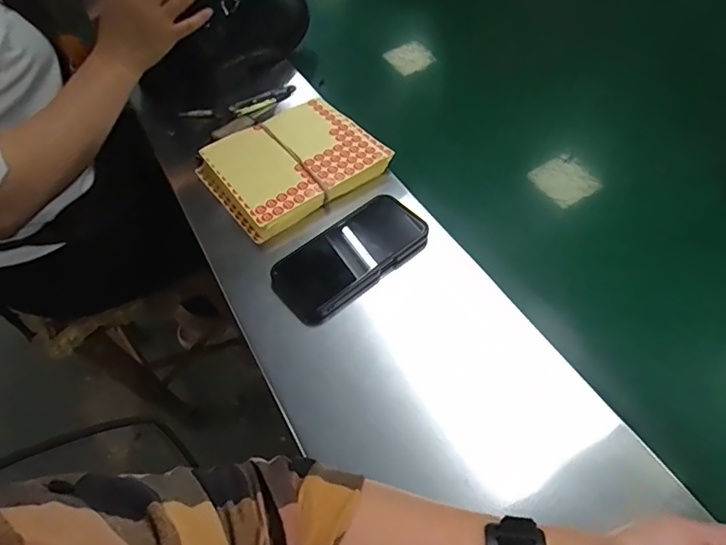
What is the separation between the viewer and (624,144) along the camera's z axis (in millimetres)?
1474

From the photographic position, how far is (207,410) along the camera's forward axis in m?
1.184

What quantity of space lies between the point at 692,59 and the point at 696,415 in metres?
0.992

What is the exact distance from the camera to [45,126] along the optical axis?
0.499 metres

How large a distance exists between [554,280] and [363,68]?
1.045 metres

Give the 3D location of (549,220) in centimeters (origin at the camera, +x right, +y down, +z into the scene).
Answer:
(63.0, -17.7, 157.5)

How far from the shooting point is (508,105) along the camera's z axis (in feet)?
4.562

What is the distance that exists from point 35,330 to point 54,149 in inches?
15.84

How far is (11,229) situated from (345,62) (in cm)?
141.5

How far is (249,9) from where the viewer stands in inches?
27.94

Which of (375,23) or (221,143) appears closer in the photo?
(221,143)

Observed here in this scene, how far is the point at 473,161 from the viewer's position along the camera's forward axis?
1.474 m

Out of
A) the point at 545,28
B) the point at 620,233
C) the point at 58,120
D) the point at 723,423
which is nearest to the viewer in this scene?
the point at 58,120

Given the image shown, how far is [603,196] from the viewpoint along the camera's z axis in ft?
5.089

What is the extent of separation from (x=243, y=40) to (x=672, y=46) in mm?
1242

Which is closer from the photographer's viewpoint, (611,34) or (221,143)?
(221,143)

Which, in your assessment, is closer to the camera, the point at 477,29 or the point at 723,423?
the point at 723,423

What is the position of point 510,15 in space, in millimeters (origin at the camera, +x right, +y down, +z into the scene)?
(398, -692, 1256)

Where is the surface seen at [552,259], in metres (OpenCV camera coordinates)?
(0.661, -0.045, 1.631)

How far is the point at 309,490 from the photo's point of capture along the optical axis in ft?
1.032

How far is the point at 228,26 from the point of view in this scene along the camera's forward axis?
26.91 inches

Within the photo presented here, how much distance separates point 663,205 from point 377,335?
1223 millimetres

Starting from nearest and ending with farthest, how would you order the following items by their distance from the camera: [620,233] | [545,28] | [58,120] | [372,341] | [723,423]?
[58,120] < [372,341] < [723,423] < [545,28] < [620,233]
